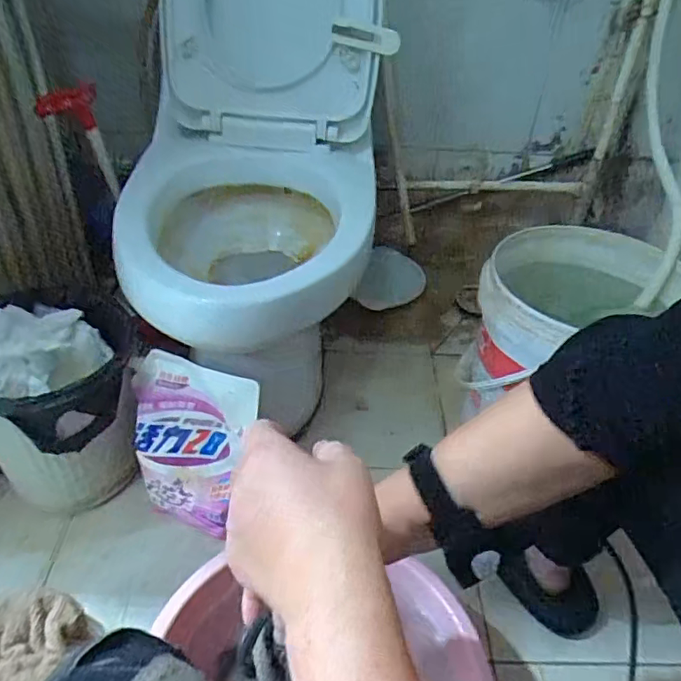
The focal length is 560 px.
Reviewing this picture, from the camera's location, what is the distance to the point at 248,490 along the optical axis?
0.287 m

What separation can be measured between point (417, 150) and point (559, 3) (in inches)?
15.26

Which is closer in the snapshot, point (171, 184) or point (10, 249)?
point (10, 249)

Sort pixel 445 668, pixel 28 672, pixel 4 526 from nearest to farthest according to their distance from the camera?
pixel 28 672, pixel 445 668, pixel 4 526

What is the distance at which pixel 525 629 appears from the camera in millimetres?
745

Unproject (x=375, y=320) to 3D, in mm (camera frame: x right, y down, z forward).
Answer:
(75, -43, 1202)

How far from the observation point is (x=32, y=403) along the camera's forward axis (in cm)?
68.3

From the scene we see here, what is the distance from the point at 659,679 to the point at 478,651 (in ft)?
0.986

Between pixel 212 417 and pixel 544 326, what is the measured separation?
457 millimetres

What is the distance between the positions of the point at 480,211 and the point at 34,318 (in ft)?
3.099

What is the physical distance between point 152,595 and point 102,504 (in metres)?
0.160

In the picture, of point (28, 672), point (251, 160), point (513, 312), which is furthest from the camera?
point (251, 160)

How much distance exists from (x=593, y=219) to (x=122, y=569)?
1194mm

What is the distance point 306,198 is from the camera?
1007 mm

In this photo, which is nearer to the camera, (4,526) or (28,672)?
(28,672)

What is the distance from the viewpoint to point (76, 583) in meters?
0.743

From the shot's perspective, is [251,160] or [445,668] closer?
[445,668]

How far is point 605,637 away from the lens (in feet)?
2.416

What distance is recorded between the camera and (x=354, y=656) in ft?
0.688

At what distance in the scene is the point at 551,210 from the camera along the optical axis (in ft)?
4.212

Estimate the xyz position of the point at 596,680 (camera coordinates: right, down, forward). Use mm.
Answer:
(324, 430, 704)

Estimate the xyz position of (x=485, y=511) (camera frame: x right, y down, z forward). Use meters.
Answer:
(0.102, 0.120, 0.389)

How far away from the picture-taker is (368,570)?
0.786 feet
